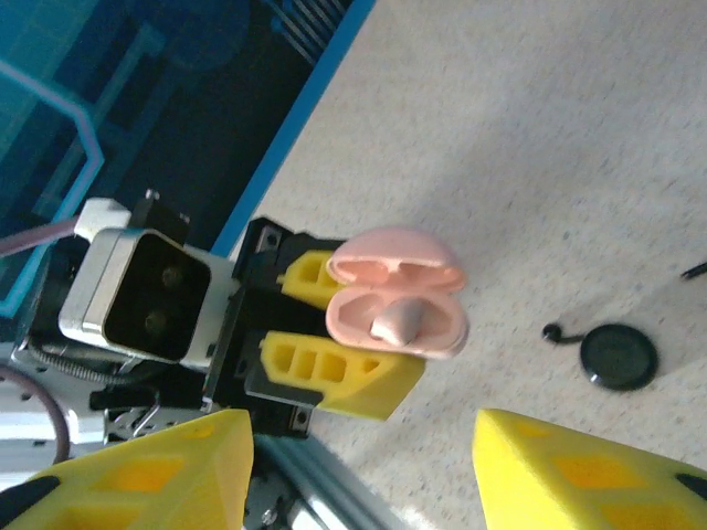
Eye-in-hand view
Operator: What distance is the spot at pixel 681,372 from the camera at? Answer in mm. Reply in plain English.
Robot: Roughly 289mm from the viewpoint.
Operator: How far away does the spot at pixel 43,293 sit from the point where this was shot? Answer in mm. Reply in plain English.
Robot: It's 211mm away.
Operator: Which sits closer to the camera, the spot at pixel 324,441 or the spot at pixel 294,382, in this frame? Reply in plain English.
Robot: The spot at pixel 294,382 is closest.
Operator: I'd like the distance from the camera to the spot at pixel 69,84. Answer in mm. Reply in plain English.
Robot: The depth is 550mm.
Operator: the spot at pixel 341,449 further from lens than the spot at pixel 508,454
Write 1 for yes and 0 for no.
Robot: 1
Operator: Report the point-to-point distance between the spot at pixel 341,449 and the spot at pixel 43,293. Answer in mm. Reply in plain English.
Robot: 305mm
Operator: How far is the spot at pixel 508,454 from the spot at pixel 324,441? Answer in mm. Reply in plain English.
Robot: Estimated: 401mm.
